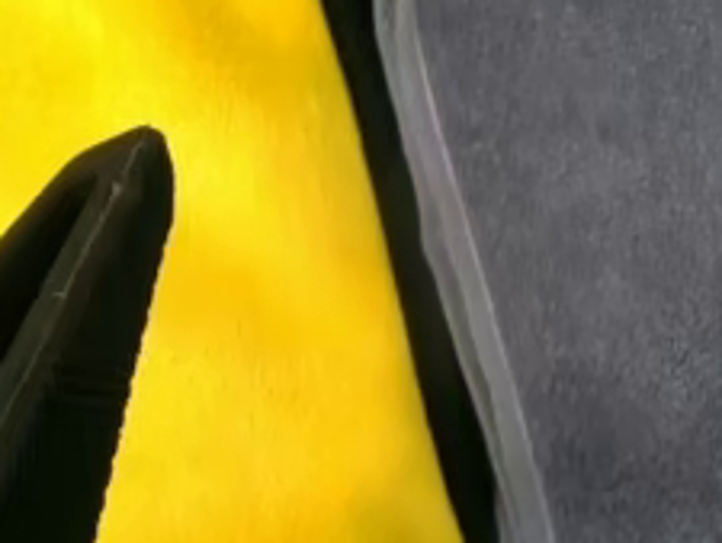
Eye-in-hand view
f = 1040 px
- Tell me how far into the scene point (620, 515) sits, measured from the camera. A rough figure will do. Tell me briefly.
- It's 203 mm away.
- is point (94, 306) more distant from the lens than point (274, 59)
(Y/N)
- N
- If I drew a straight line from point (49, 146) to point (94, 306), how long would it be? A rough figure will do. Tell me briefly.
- 117 mm or so.
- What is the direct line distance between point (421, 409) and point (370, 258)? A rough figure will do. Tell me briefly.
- roughly 33 mm
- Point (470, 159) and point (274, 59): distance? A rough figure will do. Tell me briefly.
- approx 45 mm
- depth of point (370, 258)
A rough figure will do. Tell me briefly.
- 212 mm from the camera.
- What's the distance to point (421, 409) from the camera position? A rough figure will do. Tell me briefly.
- I'd say 212 mm.
